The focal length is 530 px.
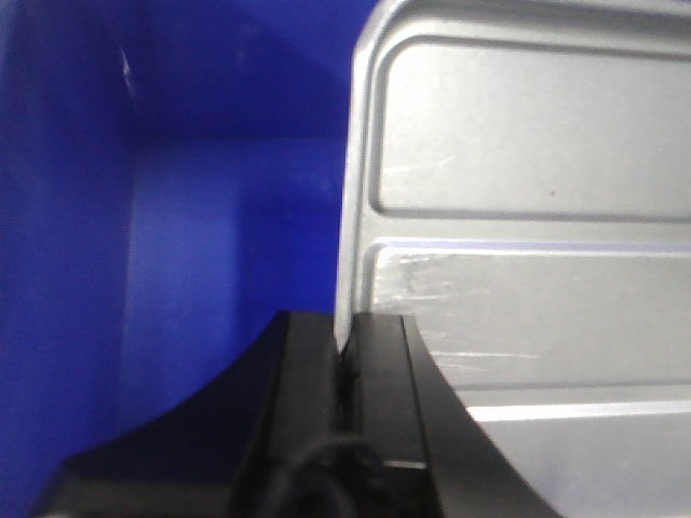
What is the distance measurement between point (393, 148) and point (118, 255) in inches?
9.28

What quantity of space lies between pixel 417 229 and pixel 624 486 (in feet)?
0.318

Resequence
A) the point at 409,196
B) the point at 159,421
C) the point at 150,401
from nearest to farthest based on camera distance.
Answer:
the point at 159,421
the point at 409,196
the point at 150,401

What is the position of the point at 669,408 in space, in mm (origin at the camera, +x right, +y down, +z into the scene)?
(94, 49, 148)

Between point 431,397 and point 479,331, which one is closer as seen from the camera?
point 431,397

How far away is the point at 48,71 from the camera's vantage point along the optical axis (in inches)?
8.43

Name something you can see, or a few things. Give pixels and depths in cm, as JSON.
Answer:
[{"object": "silver tray", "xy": [517, 216], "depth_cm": 13.4}]

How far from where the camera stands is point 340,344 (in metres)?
0.110

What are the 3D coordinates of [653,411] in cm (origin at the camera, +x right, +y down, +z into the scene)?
(8.9, 4.9, 14.8)

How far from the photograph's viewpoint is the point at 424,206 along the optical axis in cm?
13.0

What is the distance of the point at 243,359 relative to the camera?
0.091 metres

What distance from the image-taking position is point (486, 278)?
136mm

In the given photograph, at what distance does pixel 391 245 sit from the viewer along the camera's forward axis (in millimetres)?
130

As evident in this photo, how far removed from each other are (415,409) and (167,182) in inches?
12.24

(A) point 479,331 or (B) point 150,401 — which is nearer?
(A) point 479,331

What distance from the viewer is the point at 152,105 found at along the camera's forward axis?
1.115 feet

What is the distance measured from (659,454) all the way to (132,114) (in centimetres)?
32.6

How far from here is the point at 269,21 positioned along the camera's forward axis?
280 mm
